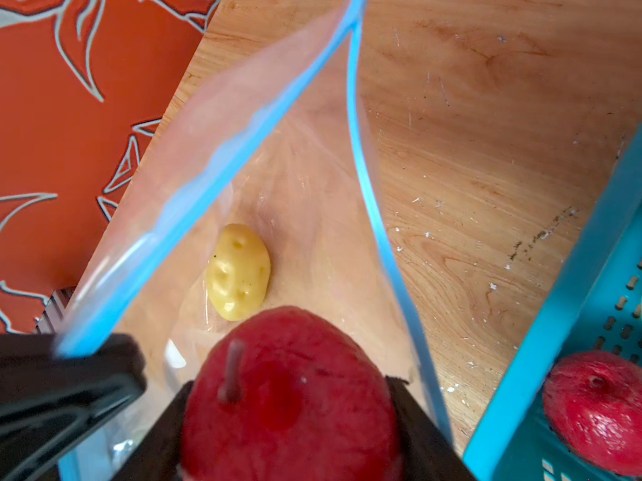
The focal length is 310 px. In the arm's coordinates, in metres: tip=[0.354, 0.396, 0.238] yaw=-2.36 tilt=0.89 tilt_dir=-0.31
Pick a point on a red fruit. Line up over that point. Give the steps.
Red fruit: at (281, 382)
Spot straight below the gripper: (289, 394)
Error right in the picture ≈ 0.010 m, after correcting for the viewing angle (in raw pixels, the point is left of the landing spot)
Error up in the picture ≈ 0.007 m
Picture right, in the arm's axes = (cos(yaw), sin(yaw)) = (cos(-2.36), sin(-2.36)) = (-0.710, -0.704)
Picture up, in the arm's axes = (-sin(yaw), cos(yaw)) = (0.704, -0.710)
Move = error right · picture right + error up · picture up = 0.010 · (-0.710, -0.704) + 0.007 · (0.704, -0.710) = (-0.002, -0.012) m
New position = tip + move = (0.354, 0.396) + (-0.002, -0.012) = (0.352, 0.384) m
Length of the move = √((-0.002)² + (-0.012)²) = 0.012 m
Lined up before moving (within 0.02 m)? 0.012 < 0.02, so yes
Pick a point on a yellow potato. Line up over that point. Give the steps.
Yellow potato: at (238, 270)
Spot straight below the gripper: (289, 394)
Error right in the picture ≈ -0.159 m
Error up in the picture ≈ 0.067 m
Picture right, in the arm's axes = (cos(yaw), sin(yaw)) = (cos(-2.36), sin(-2.36)) = (-0.710, -0.704)
Picture up, in the arm's axes = (-sin(yaw), cos(yaw)) = (0.704, -0.710)
Move = error right · picture right + error up · picture up = -0.159 · (-0.710, -0.704) + 0.067 · (0.704, -0.710) = (0.160, 0.064) m
New position = tip + move = (0.354, 0.396) + (0.160, 0.064) = (0.514, 0.460) m
Length of the move = √(0.160² + 0.064²) = 0.172 m
Lined up before moving (within 0.02 m)? 0.172 ≥ 0.02, so no
